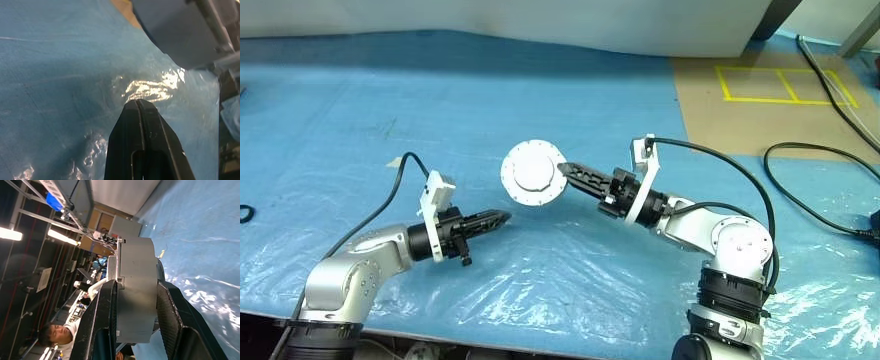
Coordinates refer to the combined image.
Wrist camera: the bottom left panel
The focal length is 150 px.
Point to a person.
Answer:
(56, 336)

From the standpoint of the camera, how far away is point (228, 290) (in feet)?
0.604

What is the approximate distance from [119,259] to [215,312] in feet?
0.554

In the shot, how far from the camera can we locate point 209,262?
23.3 cm

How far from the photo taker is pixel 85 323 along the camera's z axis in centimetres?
6.4

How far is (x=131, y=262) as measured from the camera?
94 mm

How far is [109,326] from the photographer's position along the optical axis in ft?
0.201

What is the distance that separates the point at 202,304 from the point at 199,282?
4.0cm

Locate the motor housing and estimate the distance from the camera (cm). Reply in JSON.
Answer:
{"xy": [136, 292], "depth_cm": 8.9}

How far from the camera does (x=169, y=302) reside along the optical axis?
7.0 centimetres

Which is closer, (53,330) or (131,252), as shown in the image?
(131,252)

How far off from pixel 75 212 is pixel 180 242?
63.3 centimetres

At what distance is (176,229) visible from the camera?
40.1 cm

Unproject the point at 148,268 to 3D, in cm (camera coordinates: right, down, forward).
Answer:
(1.9, -0.1, 9.3)

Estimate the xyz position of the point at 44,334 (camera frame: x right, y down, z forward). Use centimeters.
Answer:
(-52.6, 45.0, 104.6)

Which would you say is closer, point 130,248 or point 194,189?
point 130,248

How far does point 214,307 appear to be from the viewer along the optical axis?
19.6 centimetres

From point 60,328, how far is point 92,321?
3.808 ft

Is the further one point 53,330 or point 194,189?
point 53,330
